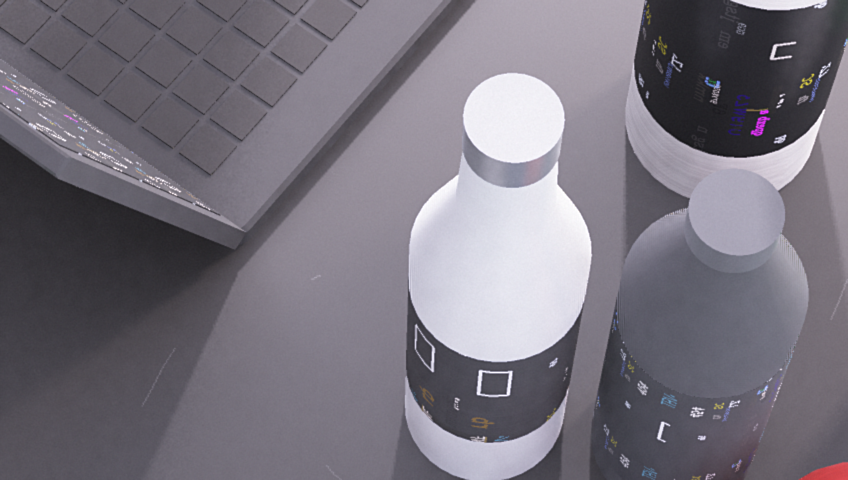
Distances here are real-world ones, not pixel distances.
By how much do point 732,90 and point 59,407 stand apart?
0.277 metres

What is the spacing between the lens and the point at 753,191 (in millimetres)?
817

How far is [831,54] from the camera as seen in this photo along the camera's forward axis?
943 mm

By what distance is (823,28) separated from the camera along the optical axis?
91.5cm

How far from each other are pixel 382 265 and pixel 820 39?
0.198 m

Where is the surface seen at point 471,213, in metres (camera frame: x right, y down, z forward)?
(0.015, -0.008, 0.817)

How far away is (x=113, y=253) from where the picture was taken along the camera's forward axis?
3.332ft

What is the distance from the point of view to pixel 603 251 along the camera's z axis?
40.14 inches

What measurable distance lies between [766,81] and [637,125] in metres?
0.092

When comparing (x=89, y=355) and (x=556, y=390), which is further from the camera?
(x=89, y=355)

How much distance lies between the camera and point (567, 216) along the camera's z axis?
84.2 centimetres

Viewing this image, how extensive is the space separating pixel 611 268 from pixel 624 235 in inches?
0.60

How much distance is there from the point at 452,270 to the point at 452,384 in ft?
0.237

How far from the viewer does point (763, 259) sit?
81.7 centimetres

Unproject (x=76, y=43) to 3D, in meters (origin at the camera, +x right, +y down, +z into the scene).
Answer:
(-0.137, -0.078, 1.040)

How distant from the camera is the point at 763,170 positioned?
1.007 m

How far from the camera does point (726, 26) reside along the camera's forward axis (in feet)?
2.987

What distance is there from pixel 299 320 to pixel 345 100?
0.300 ft

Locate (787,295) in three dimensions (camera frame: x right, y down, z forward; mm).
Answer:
(117, 18, 848)
